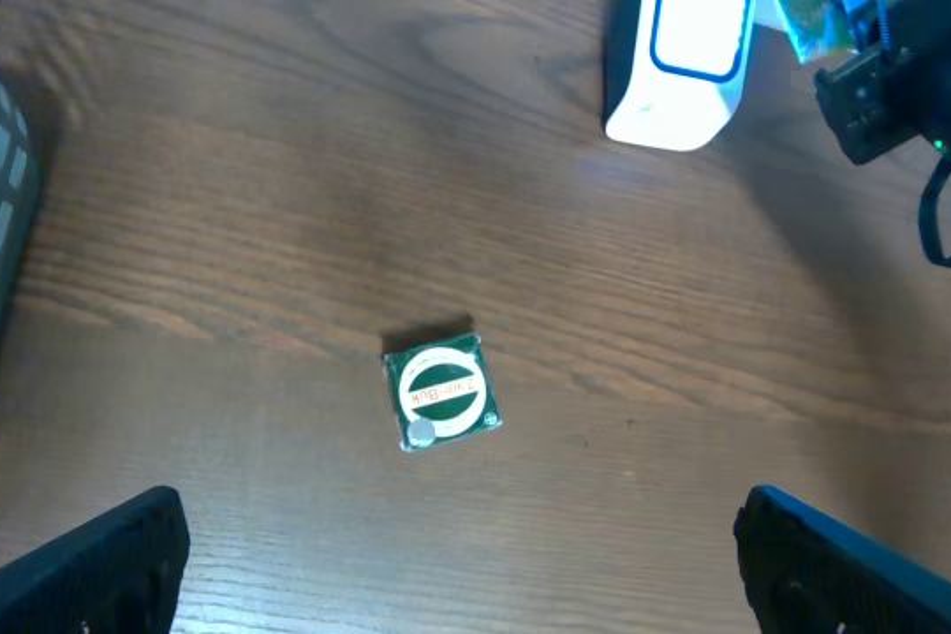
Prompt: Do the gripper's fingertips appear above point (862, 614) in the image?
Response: yes

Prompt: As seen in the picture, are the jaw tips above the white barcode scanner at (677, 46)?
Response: no

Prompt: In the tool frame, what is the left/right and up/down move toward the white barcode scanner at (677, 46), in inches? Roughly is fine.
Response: right: 6, up: 3

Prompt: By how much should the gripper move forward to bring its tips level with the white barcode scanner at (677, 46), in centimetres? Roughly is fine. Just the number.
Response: 37

